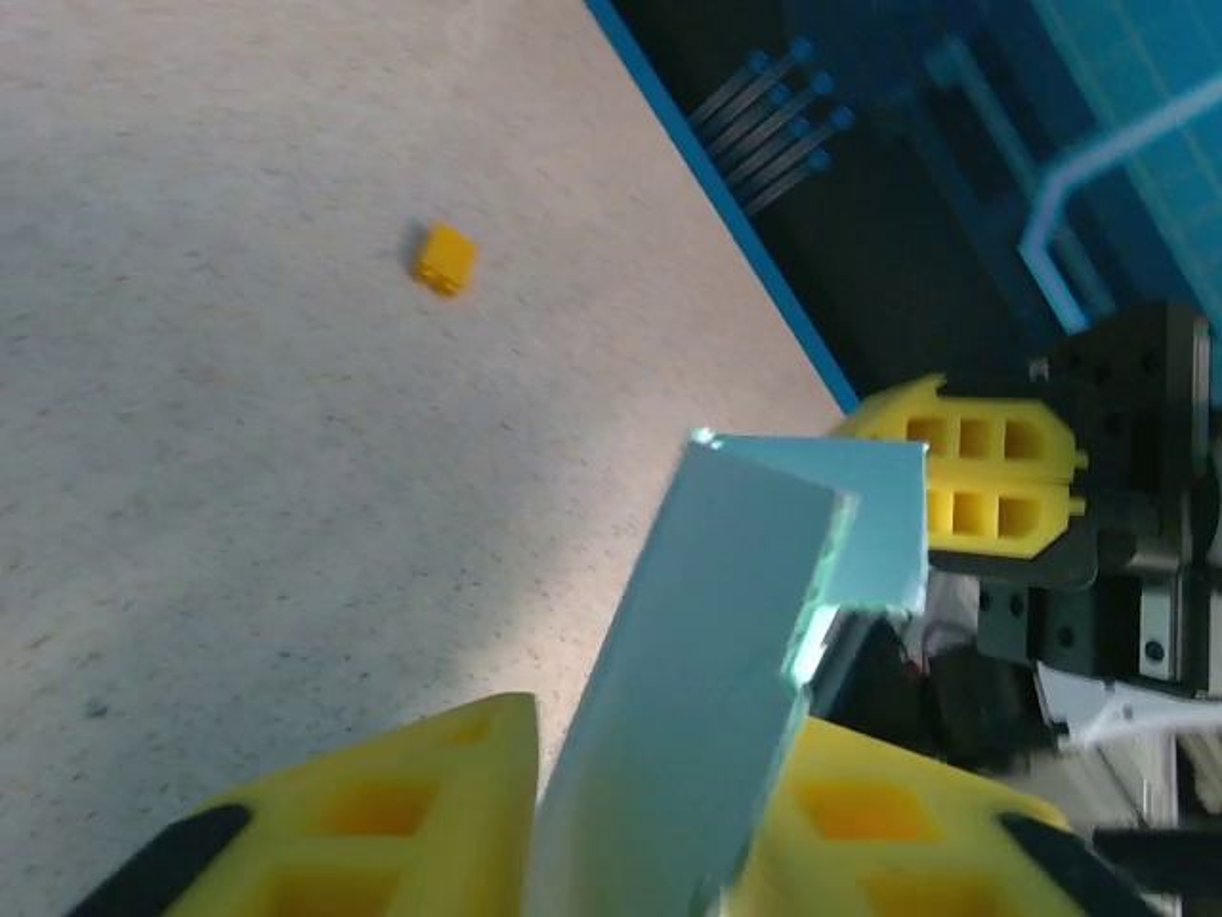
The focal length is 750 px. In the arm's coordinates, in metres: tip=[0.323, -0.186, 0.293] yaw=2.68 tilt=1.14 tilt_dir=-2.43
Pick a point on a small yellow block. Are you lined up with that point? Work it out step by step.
Small yellow block: at (443, 266)
Spot straight below the gripper: (148, 825)
Offset right in the image: about 0.071 m
Offset up in the image: about 0.316 m
Image right, in the arm's axes = (cos(yaw), sin(yaw)) = (cos(2.68), sin(2.68)) = (-0.895, 0.445)
Image up, in the arm's axes = (-sin(yaw), cos(yaw)) = (-0.445, -0.895)
Move = offset right * image right + offset up * image up = 0.071 * (-0.895, 0.445) + 0.316 * (-0.445, -0.895) = (-0.204, -0.251) m
Goal = tip + move = (0.323, -0.186) + (-0.204, -0.251) = (0.119, -0.437) m
Distance to move = sqrt((-0.204)^2 + (-0.251)^2) = 0.323 m
Lined up (within 0.02 m)? 0.323 >= 0.02, so no
